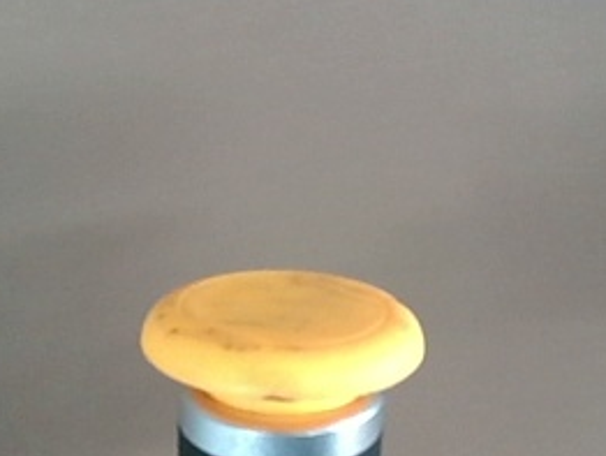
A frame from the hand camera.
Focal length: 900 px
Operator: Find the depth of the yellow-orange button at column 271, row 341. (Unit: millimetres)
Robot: Approximately 114 mm.
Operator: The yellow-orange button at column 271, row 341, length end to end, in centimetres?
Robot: Approximately 3.7 cm.
